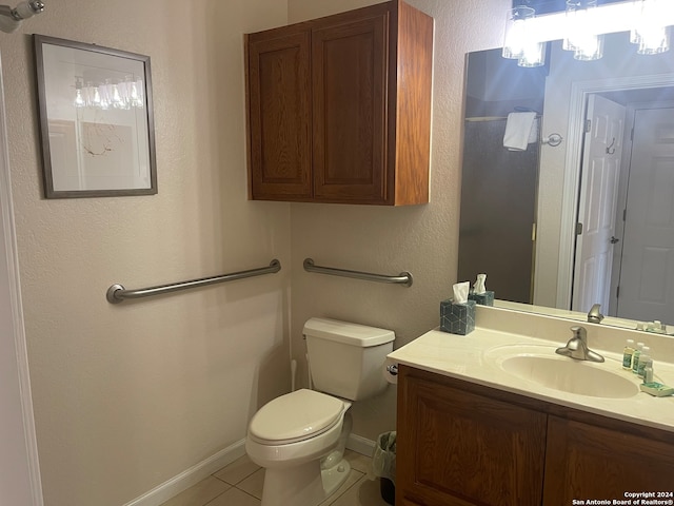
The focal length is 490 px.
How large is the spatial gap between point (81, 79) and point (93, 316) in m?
0.88

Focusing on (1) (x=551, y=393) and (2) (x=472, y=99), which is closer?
(1) (x=551, y=393)

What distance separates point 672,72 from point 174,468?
2.53 m

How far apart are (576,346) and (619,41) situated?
107 centimetres

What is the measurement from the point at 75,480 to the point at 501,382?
1.64 meters

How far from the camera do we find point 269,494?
2.02 metres

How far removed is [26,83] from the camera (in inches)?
64.0

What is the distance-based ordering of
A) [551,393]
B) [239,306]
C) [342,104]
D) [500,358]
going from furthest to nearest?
[239,306]
[342,104]
[500,358]
[551,393]

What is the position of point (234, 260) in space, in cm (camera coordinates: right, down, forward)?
(-51, 4, 242)

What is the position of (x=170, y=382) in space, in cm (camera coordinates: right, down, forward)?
(-75, 58, 218)

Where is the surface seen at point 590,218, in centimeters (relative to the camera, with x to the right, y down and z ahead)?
(95, -13, 181)

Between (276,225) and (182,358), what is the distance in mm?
838

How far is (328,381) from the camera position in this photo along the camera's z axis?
7.77 feet

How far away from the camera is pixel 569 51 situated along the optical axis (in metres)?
1.77

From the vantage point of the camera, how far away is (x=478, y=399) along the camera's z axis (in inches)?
61.4

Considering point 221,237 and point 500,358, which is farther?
point 221,237

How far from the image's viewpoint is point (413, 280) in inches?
89.5

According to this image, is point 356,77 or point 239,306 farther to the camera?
point 239,306

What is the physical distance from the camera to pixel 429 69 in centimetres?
207

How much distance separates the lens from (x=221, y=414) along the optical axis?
2.44m

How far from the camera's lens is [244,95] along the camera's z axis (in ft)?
7.75

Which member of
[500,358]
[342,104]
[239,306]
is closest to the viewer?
[500,358]

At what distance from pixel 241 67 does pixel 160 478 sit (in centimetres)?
194
